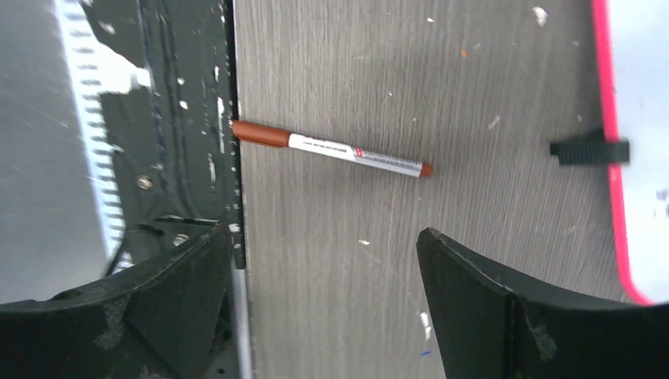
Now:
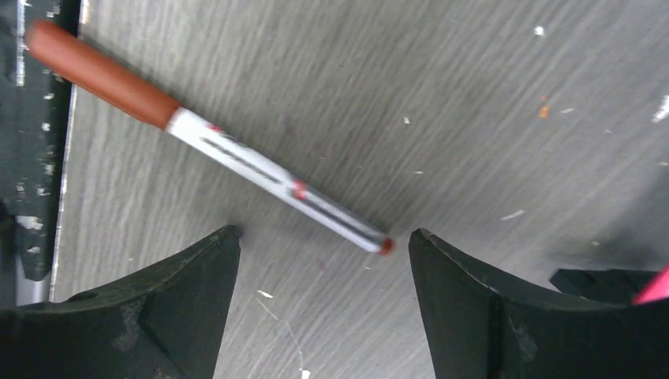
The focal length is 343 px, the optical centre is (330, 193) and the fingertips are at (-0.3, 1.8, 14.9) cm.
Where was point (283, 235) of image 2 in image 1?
[357, 190]
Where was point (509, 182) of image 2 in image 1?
[475, 102]
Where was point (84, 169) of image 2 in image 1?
[251, 185]
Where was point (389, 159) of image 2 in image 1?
[392, 119]
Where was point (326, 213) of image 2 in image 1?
[378, 160]
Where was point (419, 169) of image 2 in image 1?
[413, 117]
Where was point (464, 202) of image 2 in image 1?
[454, 126]
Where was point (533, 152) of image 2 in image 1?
[476, 77]
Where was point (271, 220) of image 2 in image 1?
[347, 182]
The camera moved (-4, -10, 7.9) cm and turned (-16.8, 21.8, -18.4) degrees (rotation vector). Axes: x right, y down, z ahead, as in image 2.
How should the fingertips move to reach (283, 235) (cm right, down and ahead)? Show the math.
Match in image 1: (357, 190)
Lens distortion: small
Corrected for the turn = (357, 190) rotated by (16.8, -21.8, 18.4) degrees = (240, 72)
Parallax in y = 72 - 235 = -163 px
Pixels from centre = 72 - 193 = -121 px
Depth = (focal length · move down - pixels from centre · move ahead) / parallax = (343 · (-10) - (-121) · 7.9) / (-163) = (-3430 - (-955.9)) / (-163) = -2474.1 / (-163) = 15.2 cm
Right of the camera = (x - centre x) · depth / focal length = (283 - 330) · 15.2 / 343 = -2.1 cm
Down from the camera = (y - centre y) · depth / focal length = (235 - 193) · 15.2 / 343 = 1.9 cm
From the fingertips = (right, down, depth) - fingertips = (-2.1, 1.9, 15.2) - (-0.3, 1.8, 14.9) = (-1.8, 0.1, 0.3) cm
Would the fingertips close on that exact spot? yes
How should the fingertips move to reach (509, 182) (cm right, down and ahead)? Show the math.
Match in image 1: (475, 102)
Lens distortion: small
Corrected for the turn = (475, 102) rotated by (16.8, -21.8, 18.4) degrees = (382, 31)
Parallax in y = 31 - 182 = -151 px
Pixels from centre = 31 - 193 = -162 px
Depth = (focal length · move down - pixels from centre · move ahead) / parallax = (343 · (-10) - (-162) · 7.9) / (-151) = (-3430 - (-1279.8)) / (-151) = -2150.2 / (-151) = 14.2 cm
Right of the camera = (x - centre x) · depth / focal length = (509 - 330) · 14.2 / 343 = 7.4 cm
Down from the camera = (y - centre y) · depth / focal length = (182 - 193) · 14.2 / 343 = -0.5 cm
From the fingertips = (right, down, depth) - fingertips = (7.4, -0.5, 14.2) - (-0.3, 1.8, 14.9) = (7.7, -2.3, -0.7) cm
Would the fingertips close on that exact spot? no
